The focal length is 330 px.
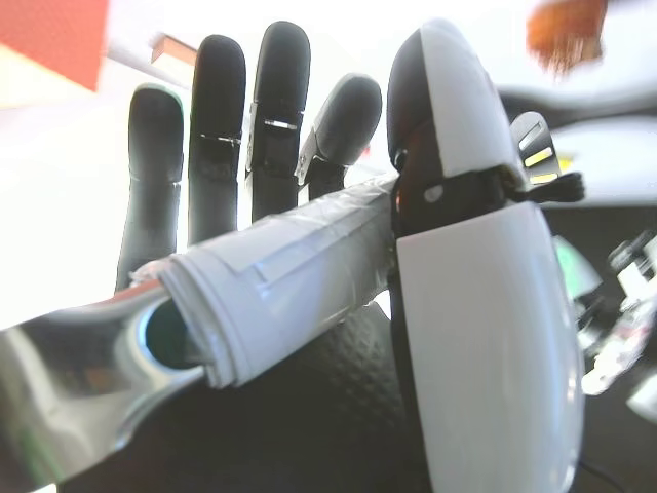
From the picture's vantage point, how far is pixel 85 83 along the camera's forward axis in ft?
0.47
